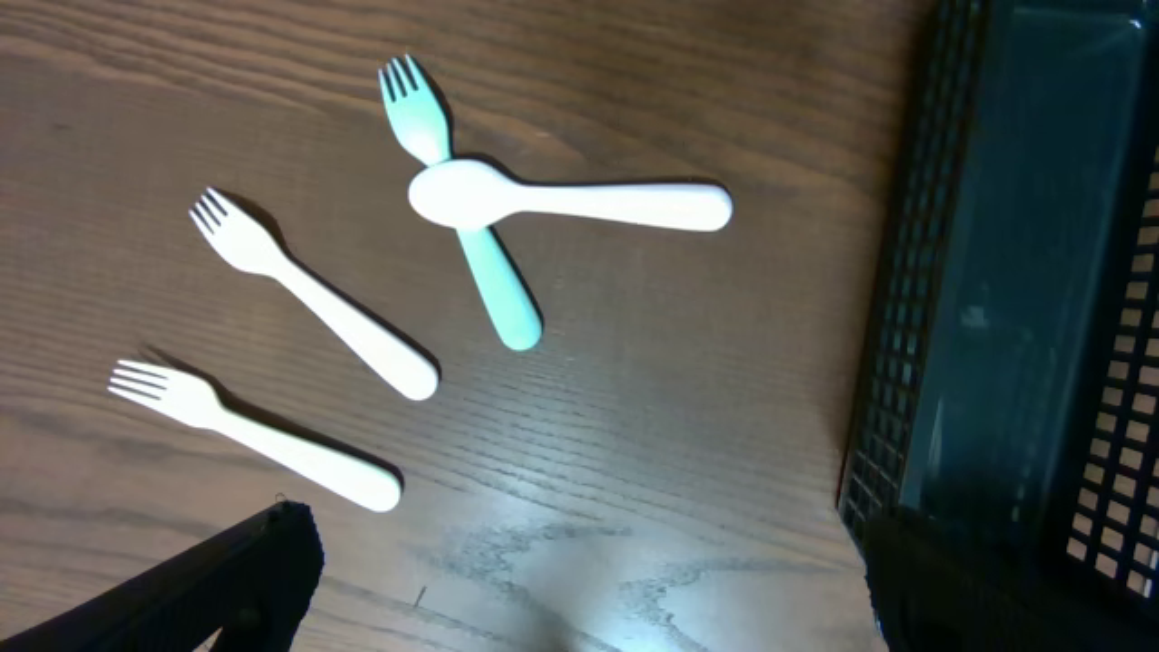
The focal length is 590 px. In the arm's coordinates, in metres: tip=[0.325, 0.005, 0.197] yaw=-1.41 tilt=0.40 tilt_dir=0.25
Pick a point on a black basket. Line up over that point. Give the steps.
Black basket: at (1004, 442)
Spot straight below the gripper: (599, 368)
Error right in the picture ≈ 0.198 m
Error up in the picture ≈ -0.033 m
Picture right, in the arm's axes = (cos(yaw), sin(yaw)) = (cos(-1.41), sin(-1.41)) = (0.160, -0.987)
Picture up, in the arm's axes = (-sin(yaw), cos(yaw)) = (0.987, 0.160)
Move = error right × picture right + error up × picture up = 0.198 × (0.160, -0.987) + (-0.033) × (0.987, 0.160) = (-0.001, -0.201) m
Target = tip + move = (0.325, 0.005) + (-0.001, -0.201) = (0.324, -0.196) m
Length of the move = √((-0.001)² + (-0.201)²) = 0.201 m
Already lined up (within 0.02 m)? 0.201 ≥ 0.02, so no
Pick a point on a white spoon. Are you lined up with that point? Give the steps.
White spoon: at (464, 196)
Spot straight below the gripper: (599, 368)
Error right in the picture ≈ -0.068 m
Error up in the picture ≈ 0.086 m
Picture right, in the arm's axes = (cos(yaw), sin(yaw)) = (cos(-1.41), sin(-1.41)) = (0.160, -0.987)
Picture up, in the arm's axes = (-sin(yaw), cos(yaw)) = (0.987, 0.160)
Move = error right × picture right + error up × picture up = -0.068 × (0.160, -0.987) + 0.086 × (0.987, 0.160) = (0.074, 0.081) m
Target = tip + move = (0.325, 0.005) + (0.074, 0.081) = (0.399, 0.086) m
Length of the move = √(0.074² + 0.081²) = 0.110 m
Lined up (within 0.02 m)? 0.110 ≥ 0.02, so no
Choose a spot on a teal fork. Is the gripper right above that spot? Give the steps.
Teal fork: at (417, 116)
Spot straight below the gripper: (599, 368)
Error right in the picture ≈ -0.091 m
Error up in the picture ≈ 0.125 m
Picture right, in the arm's axes = (cos(yaw), sin(yaw)) = (cos(-1.41), sin(-1.41)) = (0.160, -0.987)
Picture up, in the arm's axes = (-sin(yaw), cos(yaw)) = (0.987, 0.160)
Move = error right × picture right + error up × picture up = -0.091 × (0.160, -0.987) + 0.125 × (0.987, 0.160) = (0.109, 0.110) m
Target = tip + move = (0.325, 0.005) + (0.109, 0.110) = (0.434, 0.115) m
Length of the move = √(0.109² + 0.110²) = 0.155 m
Lined up (within 0.02 m)? 0.155 ≥ 0.02, so no
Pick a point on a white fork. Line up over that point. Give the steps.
White fork: at (243, 243)
Spot straight below the gripper: (599, 368)
Error right in the picture ≈ -0.186 m
Error up in the picture ≈ 0.064 m
Picture right, in the arm's axes = (cos(yaw), sin(yaw)) = (cos(-1.41), sin(-1.41)) = (0.160, -0.987)
Picture up, in the arm's axes = (-sin(yaw), cos(yaw)) = (0.987, 0.160)
Move = error right × picture right + error up × picture up = -0.186 × (0.160, -0.987) + 0.064 × (0.987, 0.160) = (0.033, 0.194) m
Target = tip + move = (0.325, 0.005) + (0.033, 0.194) = (0.358, 0.199) m
Length of the move = √(0.033² + 0.194²) = 0.197 m
Already lined up (within 0.02 m)? 0.197 ≥ 0.02, so no
